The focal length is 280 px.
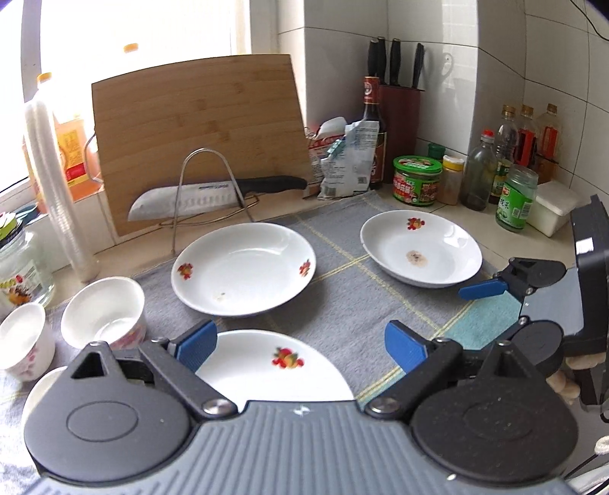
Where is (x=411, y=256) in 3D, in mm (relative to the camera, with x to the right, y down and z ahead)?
(162, 1, 399)

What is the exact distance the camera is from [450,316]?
30.4 centimetres

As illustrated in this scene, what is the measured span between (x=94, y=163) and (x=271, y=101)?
1.093 feet

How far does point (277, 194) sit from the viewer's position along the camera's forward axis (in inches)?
23.21

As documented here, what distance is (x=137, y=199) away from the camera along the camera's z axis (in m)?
0.36

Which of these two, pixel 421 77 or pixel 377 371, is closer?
pixel 377 371

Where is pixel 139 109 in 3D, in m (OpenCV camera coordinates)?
(-0.246, -0.220, 0.336)

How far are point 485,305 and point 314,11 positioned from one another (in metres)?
0.62

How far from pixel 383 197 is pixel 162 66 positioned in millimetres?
491

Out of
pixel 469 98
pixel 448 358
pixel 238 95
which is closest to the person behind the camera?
pixel 448 358

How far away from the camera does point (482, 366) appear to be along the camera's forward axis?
77 millimetres

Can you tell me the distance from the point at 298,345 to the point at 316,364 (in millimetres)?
25

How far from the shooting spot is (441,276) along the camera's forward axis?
0.36 m

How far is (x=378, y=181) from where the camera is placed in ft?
1.94

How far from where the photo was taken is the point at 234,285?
35.4cm

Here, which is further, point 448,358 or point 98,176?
point 98,176

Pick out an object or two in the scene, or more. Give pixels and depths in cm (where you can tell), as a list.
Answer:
- knife block (400, 126): 55.5 cm
- bamboo cutting board (198, 133): 39.4 cm
- glass jar (19, 270)
- stained plate (421, 248): 41.3 cm

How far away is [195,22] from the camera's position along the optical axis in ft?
1.48
